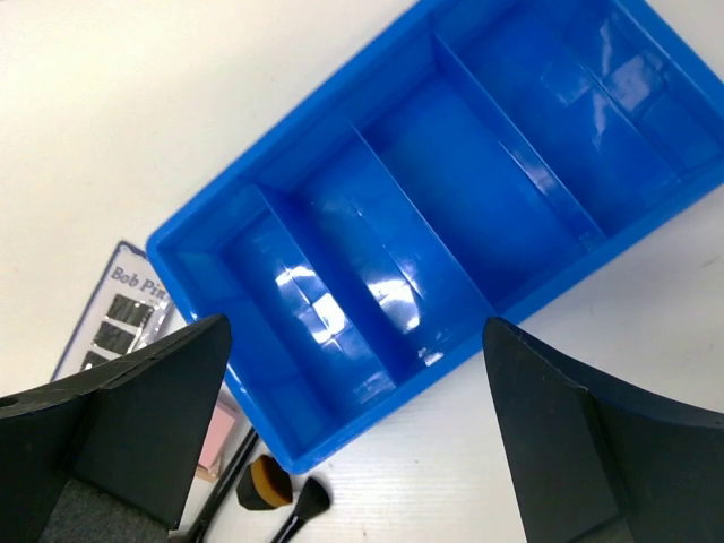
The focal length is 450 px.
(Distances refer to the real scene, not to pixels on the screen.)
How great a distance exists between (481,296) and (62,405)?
299 millimetres

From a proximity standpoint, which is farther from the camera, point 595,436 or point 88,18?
point 88,18

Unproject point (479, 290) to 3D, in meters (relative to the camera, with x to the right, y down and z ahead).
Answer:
(0.081, 0.017, 0.337)

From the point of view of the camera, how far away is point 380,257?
36.0 cm

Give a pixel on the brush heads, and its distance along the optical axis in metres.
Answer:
(266, 481), 0.362 metres

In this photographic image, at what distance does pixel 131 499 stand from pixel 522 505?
91mm

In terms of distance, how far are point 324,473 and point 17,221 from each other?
0.395m

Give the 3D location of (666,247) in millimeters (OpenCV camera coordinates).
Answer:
(214, -15, 319)

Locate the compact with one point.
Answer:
(215, 436)

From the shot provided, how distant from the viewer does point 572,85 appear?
33.0 cm

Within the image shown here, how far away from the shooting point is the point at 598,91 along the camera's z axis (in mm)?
325

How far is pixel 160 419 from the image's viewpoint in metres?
0.101

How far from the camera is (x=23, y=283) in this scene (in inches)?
17.44

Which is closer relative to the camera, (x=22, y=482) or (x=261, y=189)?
(x=22, y=482)

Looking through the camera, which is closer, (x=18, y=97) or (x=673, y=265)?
(x=673, y=265)

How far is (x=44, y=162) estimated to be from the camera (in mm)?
439

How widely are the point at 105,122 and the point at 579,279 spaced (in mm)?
438

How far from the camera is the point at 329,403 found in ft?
1.209

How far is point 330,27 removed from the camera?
0.376 metres
